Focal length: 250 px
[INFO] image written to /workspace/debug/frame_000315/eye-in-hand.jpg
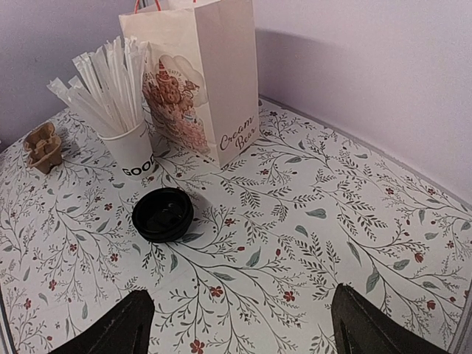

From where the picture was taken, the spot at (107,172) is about 46.2 centimetres away.
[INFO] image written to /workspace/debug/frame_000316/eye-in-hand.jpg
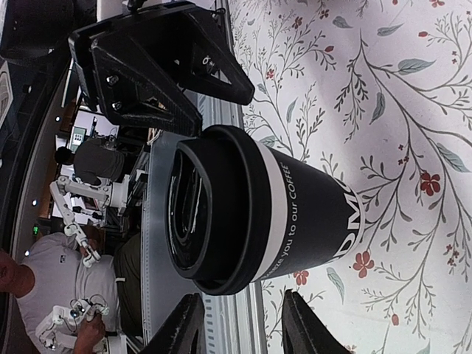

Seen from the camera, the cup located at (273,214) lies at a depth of 10.1 centimetres.
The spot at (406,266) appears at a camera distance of 13.0 centimetres.
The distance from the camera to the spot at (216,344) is 28.8 centimetres.
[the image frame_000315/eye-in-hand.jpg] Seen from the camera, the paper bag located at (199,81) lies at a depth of 32.6 centimetres.
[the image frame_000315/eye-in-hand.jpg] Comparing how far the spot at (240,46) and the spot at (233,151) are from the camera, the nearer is the spot at (240,46).
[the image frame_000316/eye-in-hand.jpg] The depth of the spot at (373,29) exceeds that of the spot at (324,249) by 4.3 centimetres.
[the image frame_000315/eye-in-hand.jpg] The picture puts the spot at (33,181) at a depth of 46.6 centimetres.
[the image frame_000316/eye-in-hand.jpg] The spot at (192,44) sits 16.4 centimetres from the camera.
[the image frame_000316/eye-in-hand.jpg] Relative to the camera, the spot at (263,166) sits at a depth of 10.5 centimetres.
